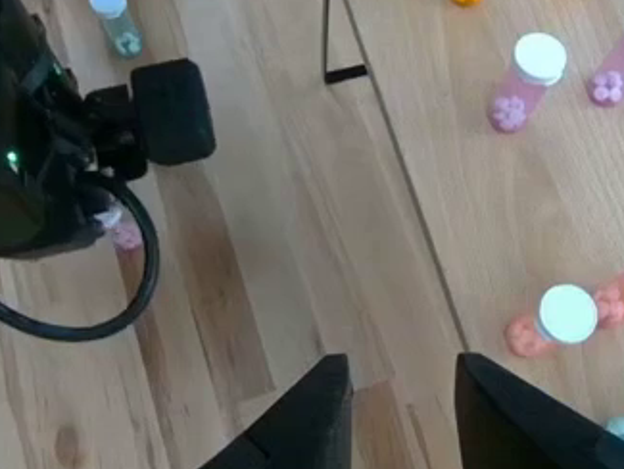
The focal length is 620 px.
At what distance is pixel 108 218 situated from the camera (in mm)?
324

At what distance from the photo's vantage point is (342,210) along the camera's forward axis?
0.509m

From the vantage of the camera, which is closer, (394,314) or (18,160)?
(18,160)

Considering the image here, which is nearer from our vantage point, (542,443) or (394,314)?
(542,443)

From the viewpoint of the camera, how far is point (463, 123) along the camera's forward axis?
1.203 feet

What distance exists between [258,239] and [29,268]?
0.177 metres

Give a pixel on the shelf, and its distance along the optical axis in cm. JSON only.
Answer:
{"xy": [498, 214], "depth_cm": 34.9}

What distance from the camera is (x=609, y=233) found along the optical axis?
344 millimetres

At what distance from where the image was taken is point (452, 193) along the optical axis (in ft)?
1.158

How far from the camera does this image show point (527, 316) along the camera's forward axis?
0.325 m

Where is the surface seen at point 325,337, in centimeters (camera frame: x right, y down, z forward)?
(1.1, 7.9, 47.4)

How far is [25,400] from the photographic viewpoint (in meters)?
0.460

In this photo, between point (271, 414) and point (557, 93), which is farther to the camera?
point (557, 93)

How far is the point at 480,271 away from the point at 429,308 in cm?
14.9

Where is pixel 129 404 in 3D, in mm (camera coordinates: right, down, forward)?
(-133, 125, 459)

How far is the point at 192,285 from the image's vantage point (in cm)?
48.8

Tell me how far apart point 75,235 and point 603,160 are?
29.4cm

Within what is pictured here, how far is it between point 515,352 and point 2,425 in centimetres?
36.4
